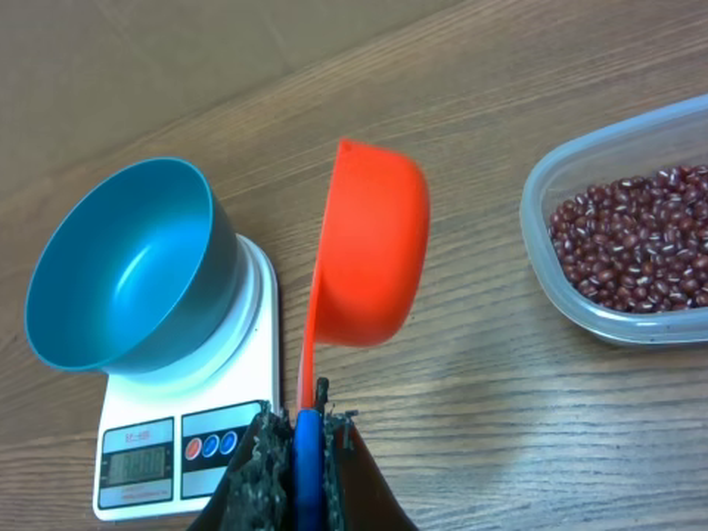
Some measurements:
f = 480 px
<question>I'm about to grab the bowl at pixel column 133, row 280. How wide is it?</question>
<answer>16.5 cm</answer>
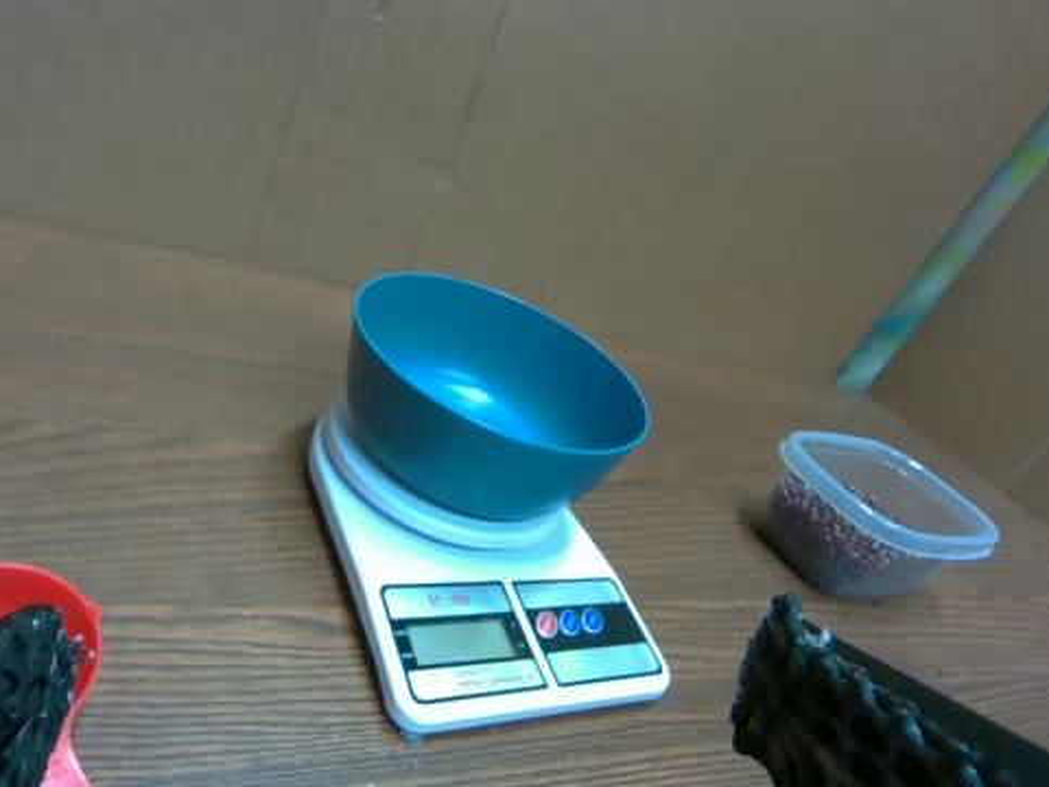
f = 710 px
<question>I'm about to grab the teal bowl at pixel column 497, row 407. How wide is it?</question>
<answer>13.4 cm</answer>
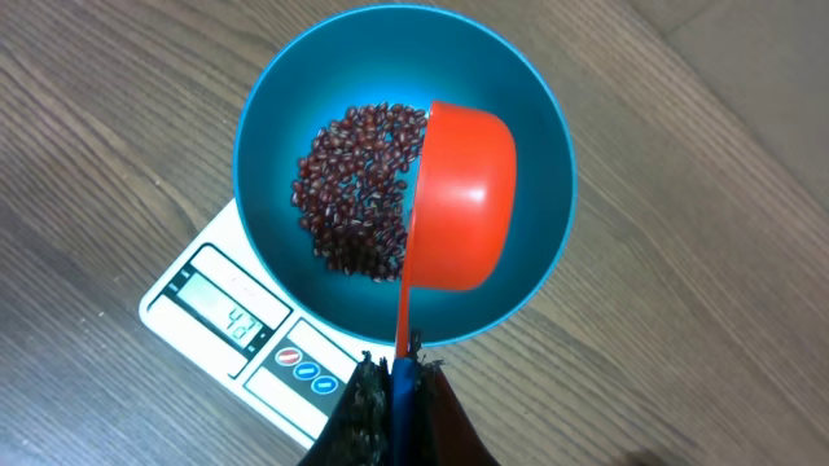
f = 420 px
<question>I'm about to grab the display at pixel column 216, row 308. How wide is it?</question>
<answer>1.9 cm</answer>
